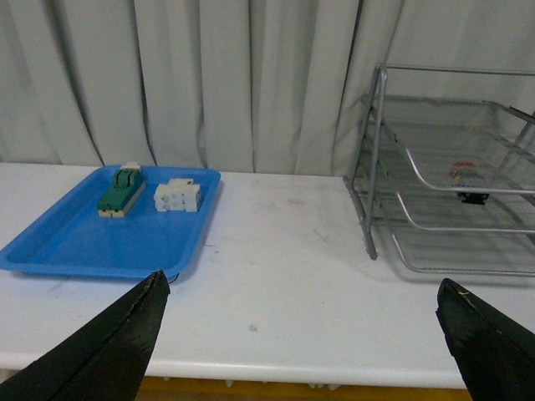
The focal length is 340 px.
### For alignment with the rack at [410, 160], what lateral step should the arm take (cm)? Count right as positive.
16.1

### Still short of the rack at [410, 160] after the jaws advance 14 centimeters straight ahead?
Yes

